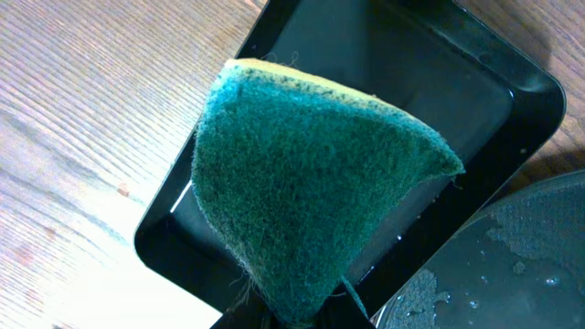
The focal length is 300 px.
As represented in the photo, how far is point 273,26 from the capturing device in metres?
0.21

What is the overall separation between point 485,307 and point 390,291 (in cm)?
10.7

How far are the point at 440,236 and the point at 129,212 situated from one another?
0.861 ft

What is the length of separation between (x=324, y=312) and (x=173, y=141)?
8.69 inches

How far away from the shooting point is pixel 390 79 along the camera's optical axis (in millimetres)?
218

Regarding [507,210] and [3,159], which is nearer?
[507,210]

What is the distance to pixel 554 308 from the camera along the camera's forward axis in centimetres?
25.4

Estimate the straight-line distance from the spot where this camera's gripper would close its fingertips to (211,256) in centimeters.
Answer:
19.7

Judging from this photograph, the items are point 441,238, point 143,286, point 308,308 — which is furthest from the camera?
point 143,286

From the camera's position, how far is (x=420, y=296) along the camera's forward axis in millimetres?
259

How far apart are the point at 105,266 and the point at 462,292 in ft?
1.10

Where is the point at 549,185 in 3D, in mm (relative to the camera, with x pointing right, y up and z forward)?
(194, -16, 224)

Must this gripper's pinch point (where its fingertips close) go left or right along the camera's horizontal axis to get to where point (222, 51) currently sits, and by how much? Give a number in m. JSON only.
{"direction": "left", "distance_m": 0.054}

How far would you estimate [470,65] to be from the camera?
21.0 cm

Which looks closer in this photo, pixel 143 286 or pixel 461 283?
pixel 461 283

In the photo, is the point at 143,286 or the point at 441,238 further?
the point at 143,286

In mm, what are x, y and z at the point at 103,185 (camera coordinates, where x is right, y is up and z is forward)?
(-172, -19, 265)

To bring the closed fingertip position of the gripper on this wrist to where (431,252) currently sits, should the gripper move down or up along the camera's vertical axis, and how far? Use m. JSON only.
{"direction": "down", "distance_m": 0.028}

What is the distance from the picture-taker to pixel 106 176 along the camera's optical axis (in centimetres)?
26.2

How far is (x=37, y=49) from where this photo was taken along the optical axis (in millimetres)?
237

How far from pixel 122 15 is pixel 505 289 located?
1.260 feet

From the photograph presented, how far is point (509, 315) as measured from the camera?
0.26 m

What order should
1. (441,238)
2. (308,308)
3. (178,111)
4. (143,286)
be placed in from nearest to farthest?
(308,308) → (441,238) → (178,111) → (143,286)

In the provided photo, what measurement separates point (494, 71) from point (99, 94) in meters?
0.30

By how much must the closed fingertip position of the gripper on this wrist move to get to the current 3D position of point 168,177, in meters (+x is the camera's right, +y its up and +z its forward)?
(-0.091, 0.024, 0.120)

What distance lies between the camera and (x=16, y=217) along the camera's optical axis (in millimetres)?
282

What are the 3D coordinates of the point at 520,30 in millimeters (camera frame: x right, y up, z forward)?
(157, 93, 204)
